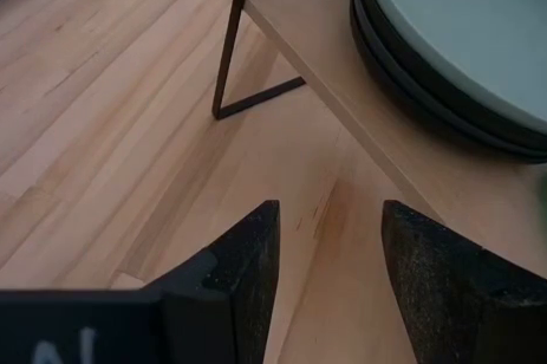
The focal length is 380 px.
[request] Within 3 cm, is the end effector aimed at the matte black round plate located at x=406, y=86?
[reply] Nope.
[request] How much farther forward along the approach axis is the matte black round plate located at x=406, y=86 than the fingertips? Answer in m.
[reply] It's 0.13 m.
